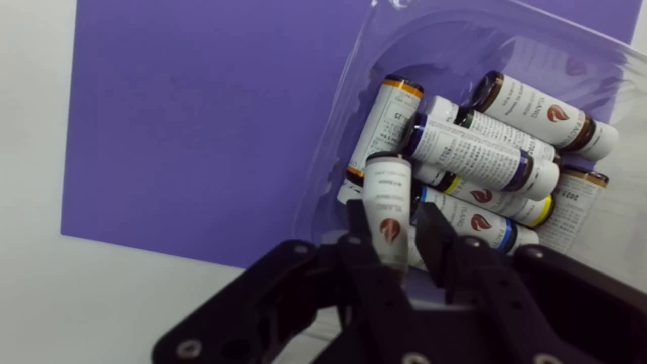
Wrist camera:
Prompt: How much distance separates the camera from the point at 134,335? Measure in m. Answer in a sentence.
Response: The depth at the point at 134,335 is 0.257 m.

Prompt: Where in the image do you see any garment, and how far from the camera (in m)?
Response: I don't see any garment in this image.

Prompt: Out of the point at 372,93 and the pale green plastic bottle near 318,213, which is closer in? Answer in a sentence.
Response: I'd need a view that shows the pale green plastic bottle, and this one doesn't.

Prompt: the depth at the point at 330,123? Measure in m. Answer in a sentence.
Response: Relative to the camera, the point at 330,123 sits at a depth of 0.232 m.

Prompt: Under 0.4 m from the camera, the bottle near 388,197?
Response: Yes

